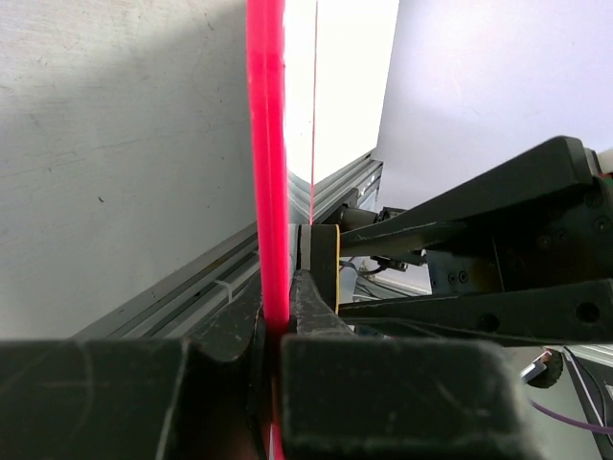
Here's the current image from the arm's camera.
1. Distance of point 598,34 from the lens? Tell me briefly.
I'd estimate 60.7 centimetres.
2. Between point 455,288 and point 222,208, what's the distance? Tell me briefly.
Somewhere around 17.8 centimetres.
3. Looking at this photo, what's the depth of point 102,292? Tell me briefly.
20.3 centimetres, roughly.
4. Who's closer to the camera, point 293,263 or point 222,208? Tell me briefly.
Closer: point 293,263
5. How far from the camera would you say point 455,288 is? Tell me briefly.
Roughly 20.1 centimetres from the viewpoint.
